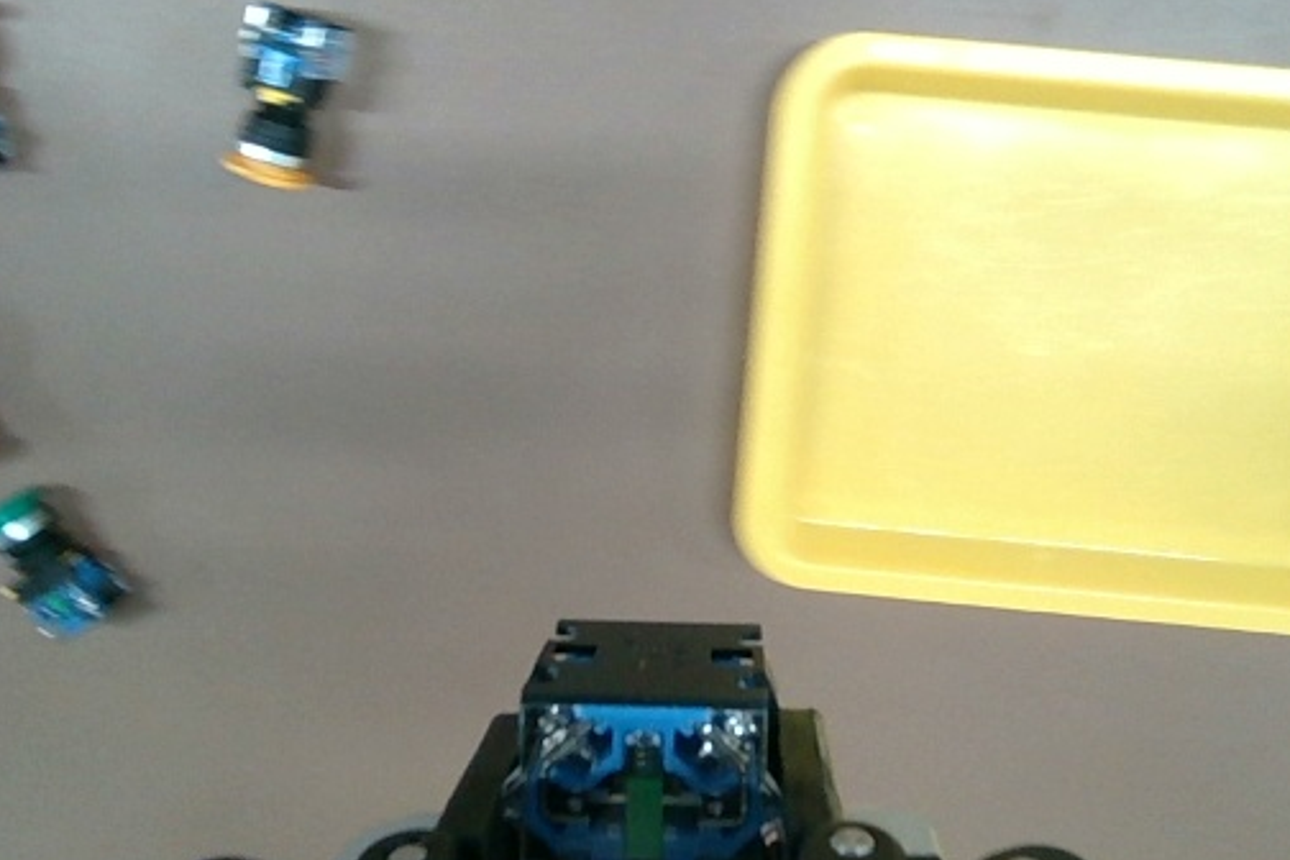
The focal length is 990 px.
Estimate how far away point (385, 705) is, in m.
0.564
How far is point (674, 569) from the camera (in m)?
0.528
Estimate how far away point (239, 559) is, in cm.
54.3
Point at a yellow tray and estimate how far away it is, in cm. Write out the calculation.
Position in the image: (1127, 339)
Edges: (1109, 614), (1160, 58)
Apparent size = sqrt((1160 - 1109)**2 + (614 - 58)**2) = 558 px
True size ~ 26.2 cm
Distance from the camera = focal length * true size / apparent size = 990 * 26.2 / 558 = 46.5 cm
